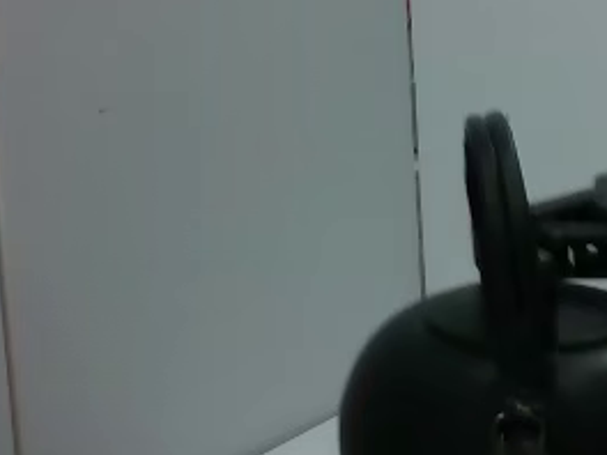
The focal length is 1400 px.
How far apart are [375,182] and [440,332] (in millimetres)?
481

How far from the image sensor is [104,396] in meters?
0.691

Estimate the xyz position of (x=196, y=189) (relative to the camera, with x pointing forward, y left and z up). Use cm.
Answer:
(75.1, 5.7, 2.0)

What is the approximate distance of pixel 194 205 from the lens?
75.0 cm

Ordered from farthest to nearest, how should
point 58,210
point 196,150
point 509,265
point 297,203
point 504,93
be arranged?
1. point 504,93
2. point 297,203
3. point 196,150
4. point 58,210
5. point 509,265

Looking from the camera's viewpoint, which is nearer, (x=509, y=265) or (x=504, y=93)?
(x=509, y=265)

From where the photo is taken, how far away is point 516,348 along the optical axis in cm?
42.0

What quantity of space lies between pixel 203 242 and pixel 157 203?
0.151 ft

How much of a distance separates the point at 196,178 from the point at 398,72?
0.237m

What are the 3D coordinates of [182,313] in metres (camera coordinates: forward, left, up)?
(0.744, 0.064, -0.046)

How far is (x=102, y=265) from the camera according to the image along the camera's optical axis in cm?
68.8

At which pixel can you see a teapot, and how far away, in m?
(534,433), 0.409 m

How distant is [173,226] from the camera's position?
735mm

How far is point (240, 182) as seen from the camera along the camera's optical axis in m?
0.784

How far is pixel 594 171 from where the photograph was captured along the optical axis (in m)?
0.908

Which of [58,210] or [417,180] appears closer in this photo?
[58,210]

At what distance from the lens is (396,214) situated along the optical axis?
941 mm
